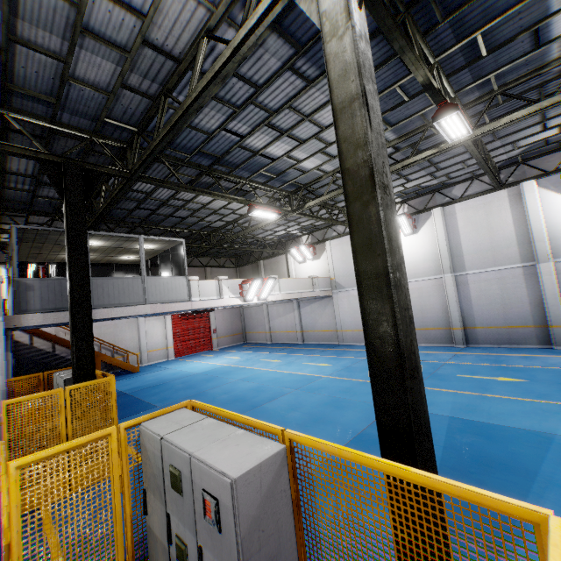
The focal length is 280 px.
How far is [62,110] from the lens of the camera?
731 cm

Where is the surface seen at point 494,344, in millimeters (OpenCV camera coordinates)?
(11216, 3372, 14680)

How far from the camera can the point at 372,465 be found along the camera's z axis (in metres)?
2.16

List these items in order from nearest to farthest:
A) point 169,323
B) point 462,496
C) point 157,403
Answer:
point 462,496
point 157,403
point 169,323

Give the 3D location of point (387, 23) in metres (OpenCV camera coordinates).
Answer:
(1.80, -4.34, 4.73)

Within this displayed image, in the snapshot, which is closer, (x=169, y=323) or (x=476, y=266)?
(x=476, y=266)

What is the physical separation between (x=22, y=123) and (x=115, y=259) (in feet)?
29.1

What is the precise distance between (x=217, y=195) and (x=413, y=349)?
32.3 ft

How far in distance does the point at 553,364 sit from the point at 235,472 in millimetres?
13995

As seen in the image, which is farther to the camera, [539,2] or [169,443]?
[539,2]

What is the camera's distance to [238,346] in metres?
27.1

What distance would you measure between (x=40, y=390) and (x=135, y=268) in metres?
15.2

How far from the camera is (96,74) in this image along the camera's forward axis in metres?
6.36

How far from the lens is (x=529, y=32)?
6629mm

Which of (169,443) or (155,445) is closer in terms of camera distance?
(169,443)

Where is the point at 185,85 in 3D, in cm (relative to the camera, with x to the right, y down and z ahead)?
(-236, -484, 696)

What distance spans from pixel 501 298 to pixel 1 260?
95.3ft

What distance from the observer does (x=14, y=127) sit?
25.2 ft

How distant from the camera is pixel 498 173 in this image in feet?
47.2

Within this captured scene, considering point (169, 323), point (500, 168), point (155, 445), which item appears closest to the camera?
point (155, 445)

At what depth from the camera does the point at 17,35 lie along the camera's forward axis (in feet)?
17.5

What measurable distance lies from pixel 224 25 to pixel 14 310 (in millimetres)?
10201

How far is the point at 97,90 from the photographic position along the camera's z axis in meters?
6.72
